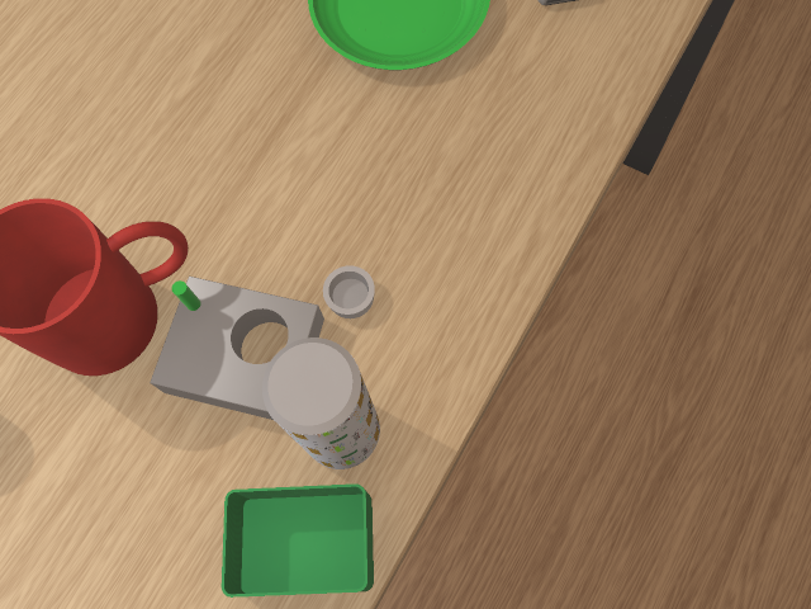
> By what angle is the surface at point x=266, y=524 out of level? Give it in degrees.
0
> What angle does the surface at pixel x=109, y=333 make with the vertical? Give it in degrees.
1
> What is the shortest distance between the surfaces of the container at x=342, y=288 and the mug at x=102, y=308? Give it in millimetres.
97
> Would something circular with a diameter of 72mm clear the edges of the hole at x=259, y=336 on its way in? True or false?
false
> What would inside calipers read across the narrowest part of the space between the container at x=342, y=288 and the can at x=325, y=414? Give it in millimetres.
53
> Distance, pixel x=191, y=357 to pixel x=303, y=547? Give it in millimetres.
146
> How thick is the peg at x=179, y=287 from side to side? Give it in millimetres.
10
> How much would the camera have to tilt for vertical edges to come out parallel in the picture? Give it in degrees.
70
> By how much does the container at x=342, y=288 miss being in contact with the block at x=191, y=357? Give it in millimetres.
6
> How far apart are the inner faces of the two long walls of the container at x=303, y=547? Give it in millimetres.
59
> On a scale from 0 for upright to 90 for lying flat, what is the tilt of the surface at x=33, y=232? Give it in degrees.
0
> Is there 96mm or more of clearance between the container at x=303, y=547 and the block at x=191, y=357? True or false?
false
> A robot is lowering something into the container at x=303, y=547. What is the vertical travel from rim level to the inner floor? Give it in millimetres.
41
